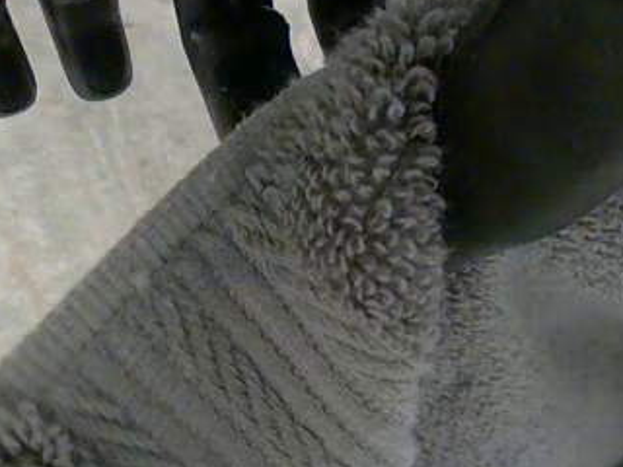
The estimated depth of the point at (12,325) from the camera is 638 millimetres.
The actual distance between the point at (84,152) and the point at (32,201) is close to 61 millimetres.
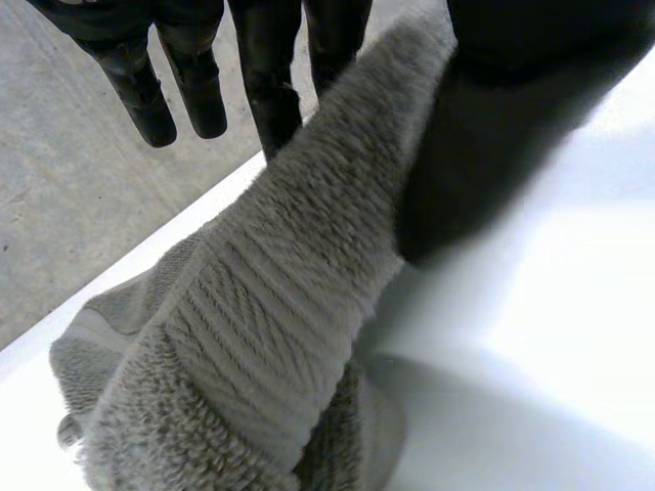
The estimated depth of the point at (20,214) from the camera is 527 millimetres.
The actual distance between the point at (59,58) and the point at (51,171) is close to 155 millimetres.
